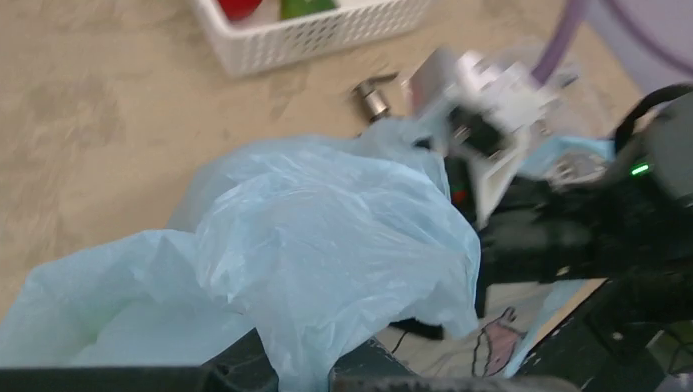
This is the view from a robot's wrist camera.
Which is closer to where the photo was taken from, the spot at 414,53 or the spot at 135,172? the spot at 135,172
